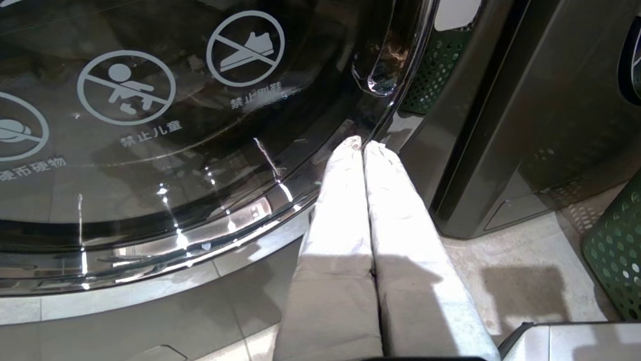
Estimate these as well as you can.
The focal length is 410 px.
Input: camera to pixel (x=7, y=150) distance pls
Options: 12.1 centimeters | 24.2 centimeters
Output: 24.2 centimeters
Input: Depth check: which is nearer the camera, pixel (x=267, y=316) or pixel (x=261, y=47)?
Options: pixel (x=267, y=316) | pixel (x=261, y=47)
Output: pixel (x=261, y=47)
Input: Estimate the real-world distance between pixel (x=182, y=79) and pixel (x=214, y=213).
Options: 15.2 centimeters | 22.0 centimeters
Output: 15.2 centimeters
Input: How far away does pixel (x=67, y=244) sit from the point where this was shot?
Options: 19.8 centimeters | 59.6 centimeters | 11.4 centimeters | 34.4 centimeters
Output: 34.4 centimeters
